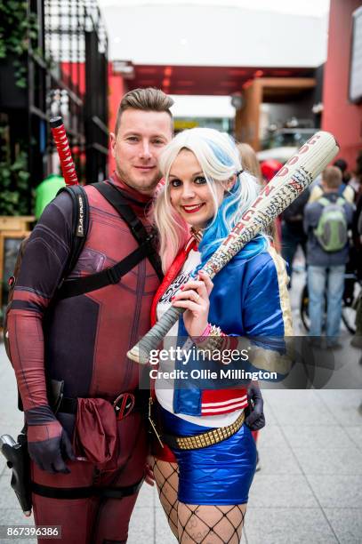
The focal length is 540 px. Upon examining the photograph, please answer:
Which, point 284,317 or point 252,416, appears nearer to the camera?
point 284,317

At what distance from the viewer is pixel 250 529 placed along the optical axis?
8.78ft

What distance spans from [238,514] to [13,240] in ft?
15.6

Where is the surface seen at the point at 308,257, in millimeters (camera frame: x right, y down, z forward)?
(1319, -152, 5617)

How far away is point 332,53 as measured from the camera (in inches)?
465

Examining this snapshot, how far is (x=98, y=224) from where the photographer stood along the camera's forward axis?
64.4 inches

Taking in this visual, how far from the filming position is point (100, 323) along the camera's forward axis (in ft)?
5.29

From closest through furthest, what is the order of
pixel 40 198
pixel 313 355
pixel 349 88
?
pixel 313 355 → pixel 40 198 → pixel 349 88

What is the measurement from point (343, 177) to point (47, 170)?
163 inches

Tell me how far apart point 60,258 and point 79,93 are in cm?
1012

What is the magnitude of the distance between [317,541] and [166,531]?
729 millimetres

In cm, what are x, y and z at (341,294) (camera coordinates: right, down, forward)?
(168, 24, 568)

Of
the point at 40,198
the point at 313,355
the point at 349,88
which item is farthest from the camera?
the point at 349,88

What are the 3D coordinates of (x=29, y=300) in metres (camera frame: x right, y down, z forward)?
(-0.43, 0.08, 1.53)

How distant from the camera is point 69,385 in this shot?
1.61m

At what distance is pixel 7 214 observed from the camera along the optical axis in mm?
5898

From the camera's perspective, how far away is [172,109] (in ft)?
6.04

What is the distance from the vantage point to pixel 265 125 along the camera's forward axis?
2420 cm

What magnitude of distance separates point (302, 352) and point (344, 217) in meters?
3.97

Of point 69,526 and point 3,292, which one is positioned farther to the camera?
point 3,292

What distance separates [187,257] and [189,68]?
20726 mm

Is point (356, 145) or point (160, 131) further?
point (356, 145)

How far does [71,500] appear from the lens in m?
1.63
